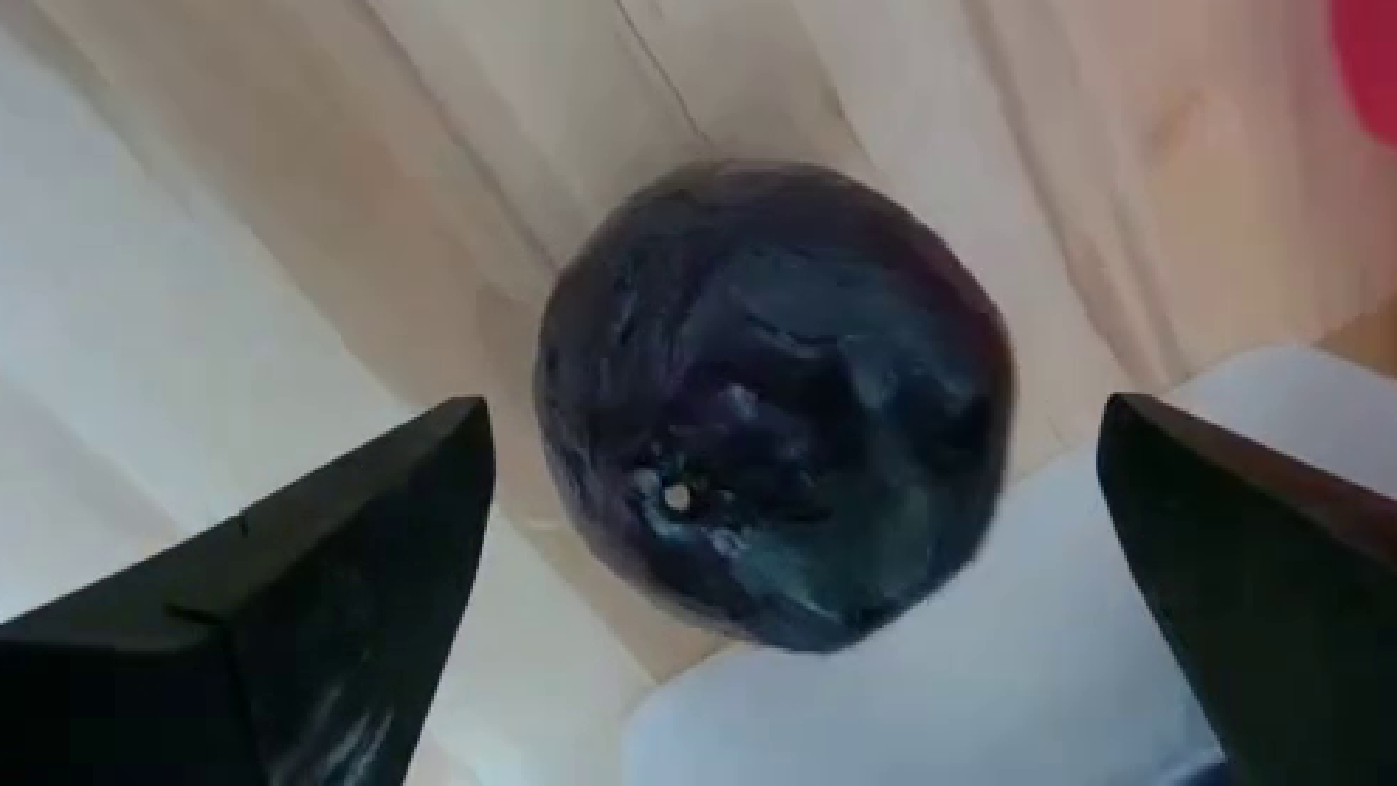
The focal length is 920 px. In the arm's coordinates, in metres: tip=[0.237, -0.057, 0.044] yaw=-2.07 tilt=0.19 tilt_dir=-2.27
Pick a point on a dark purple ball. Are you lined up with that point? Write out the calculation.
Dark purple ball: pixel (770, 435)
Spot straight below the gripper: (798, 440)
Gap right in the image ≈ -0.005 m
Gap up in the image ≈ 0.002 m
Image right, in the arm's axes = (cos(yaw), sin(yaw)) = (cos(-2.07), sin(-2.07)) = (-0.479, -0.878)
Image up, in the arm's axes = (-sin(yaw), cos(yaw)) = (0.878, -0.479)
Move = gap right · image right + gap up · image up = -0.005 · (-0.479, -0.878) + 0.002 · (0.878, -0.479) = (0.004, 0.003) m
Target = tip + move = (0.237, -0.057) + (0.004, 0.003) = (0.241, -0.054) m
Distance to move = √(0.004² + 0.003²) = 0.005 m
Lined up (within 0.02 m)? 0.005 < 0.02, so yes
